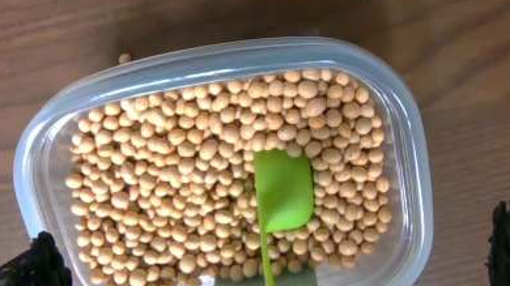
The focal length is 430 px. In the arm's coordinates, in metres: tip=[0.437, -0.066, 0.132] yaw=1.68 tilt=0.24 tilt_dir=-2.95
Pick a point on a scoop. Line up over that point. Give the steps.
Scoop: at (283, 171)
Spot straight below the gripper: (267, 159)
Gap right in the image ≈ 0.007 m
Gap up in the image ≈ -0.005 m
Image right, in the arm's axes = (cos(yaw), sin(yaw)) = (cos(1.68), sin(1.68)) = (-0.109, 0.994)
Image up, in the arm's axes = (-sin(yaw), cos(yaw)) = (-0.994, -0.109)
Move = gap right × image right + gap up × image up = 0.007 × (-0.109, 0.994) + (-0.005) × (-0.994, -0.109) = (0.004, 0.008) m
Goal = tip + move = (0.437, -0.066) + (0.004, 0.008) = (0.441, -0.058) m
Length of the move = √(0.004² + 0.008²) = 0.009 m
Lined up to begin with (within 0.02 m)? 0.009 < 0.02, so yes
